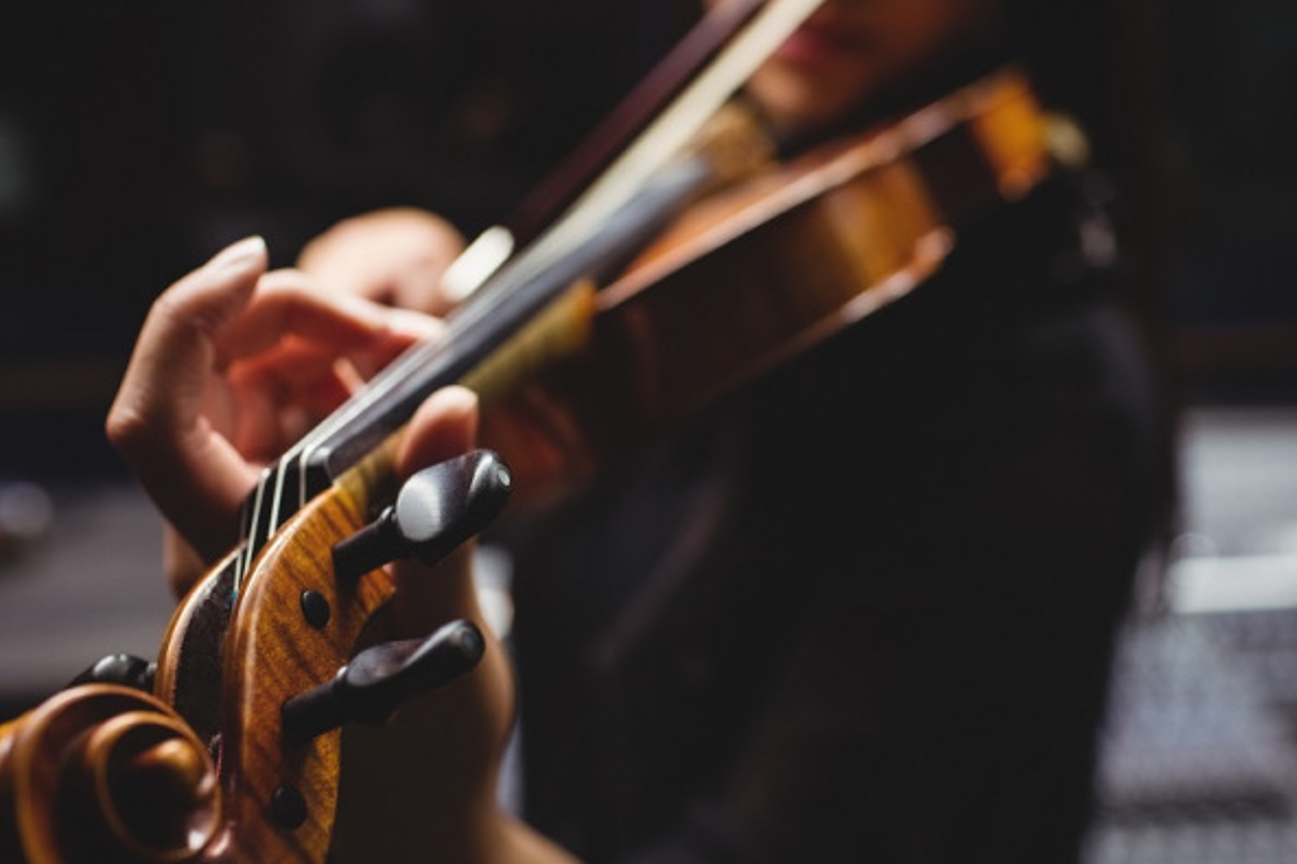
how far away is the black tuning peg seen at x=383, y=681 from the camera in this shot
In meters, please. It's roughly 0.271 m from the lens.
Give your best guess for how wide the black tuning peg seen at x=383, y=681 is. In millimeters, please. About 11 mm across.
